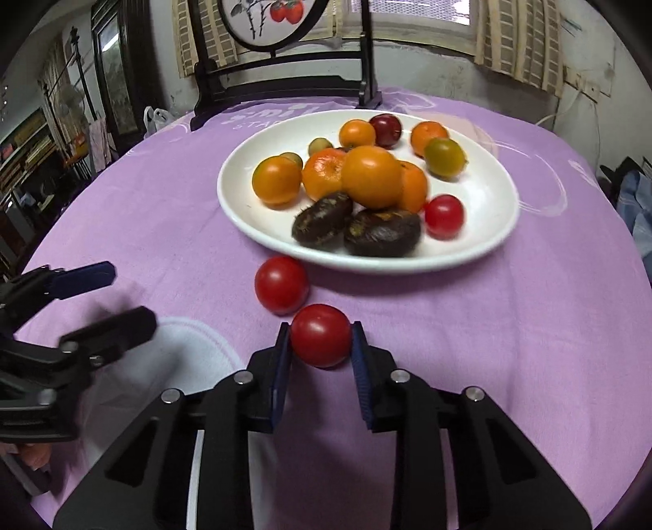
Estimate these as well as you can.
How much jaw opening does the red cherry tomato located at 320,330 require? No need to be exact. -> Approximately 0.03 meters.
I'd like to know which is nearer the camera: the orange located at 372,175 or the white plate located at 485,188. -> The orange.
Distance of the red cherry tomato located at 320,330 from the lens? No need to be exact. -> Approximately 0.10 meters.
